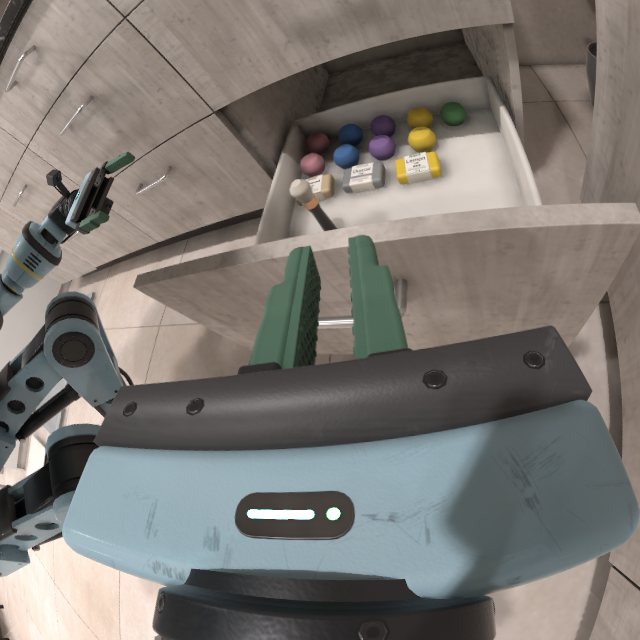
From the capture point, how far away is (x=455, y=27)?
0.948 ft

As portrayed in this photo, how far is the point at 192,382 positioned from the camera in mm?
74

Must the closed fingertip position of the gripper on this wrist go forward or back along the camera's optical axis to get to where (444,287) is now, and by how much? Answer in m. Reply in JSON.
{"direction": "forward", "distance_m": 0.115}

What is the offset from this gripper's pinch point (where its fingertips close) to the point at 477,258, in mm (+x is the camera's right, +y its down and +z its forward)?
(107, -17, 67)

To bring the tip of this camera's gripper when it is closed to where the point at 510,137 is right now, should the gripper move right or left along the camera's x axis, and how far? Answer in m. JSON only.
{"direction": "right", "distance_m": 0.294}

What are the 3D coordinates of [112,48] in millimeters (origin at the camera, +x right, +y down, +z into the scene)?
(-340, -444, 334)

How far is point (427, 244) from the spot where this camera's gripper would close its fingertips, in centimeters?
9.5

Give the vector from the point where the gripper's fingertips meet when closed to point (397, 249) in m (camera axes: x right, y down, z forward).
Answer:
(0.048, -0.022, 0.076)

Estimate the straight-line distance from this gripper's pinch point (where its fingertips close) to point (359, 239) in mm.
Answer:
18

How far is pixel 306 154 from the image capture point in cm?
70.2

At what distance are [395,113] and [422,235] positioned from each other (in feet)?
1.823

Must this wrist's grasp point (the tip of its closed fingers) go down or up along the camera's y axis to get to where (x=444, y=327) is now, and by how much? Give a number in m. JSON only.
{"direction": "down", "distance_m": 0.036}

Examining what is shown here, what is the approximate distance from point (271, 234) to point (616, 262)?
516 mm

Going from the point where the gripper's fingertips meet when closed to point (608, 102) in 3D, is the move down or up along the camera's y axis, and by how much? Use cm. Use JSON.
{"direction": "up", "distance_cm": 22.7}

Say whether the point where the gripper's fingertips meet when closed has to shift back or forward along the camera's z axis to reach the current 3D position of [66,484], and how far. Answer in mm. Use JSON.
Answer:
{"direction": "forward", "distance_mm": 70}

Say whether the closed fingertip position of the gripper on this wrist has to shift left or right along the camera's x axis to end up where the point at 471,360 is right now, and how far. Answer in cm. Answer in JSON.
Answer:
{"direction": "right", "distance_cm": 2.3}

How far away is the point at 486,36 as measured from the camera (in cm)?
39.4

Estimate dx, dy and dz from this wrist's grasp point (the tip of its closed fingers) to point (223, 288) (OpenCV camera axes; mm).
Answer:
(-106, -5, 182)

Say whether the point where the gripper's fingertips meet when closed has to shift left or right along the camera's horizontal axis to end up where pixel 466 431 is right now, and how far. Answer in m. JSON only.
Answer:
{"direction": "right", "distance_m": 0.017}

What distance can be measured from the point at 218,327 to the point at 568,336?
467 mm
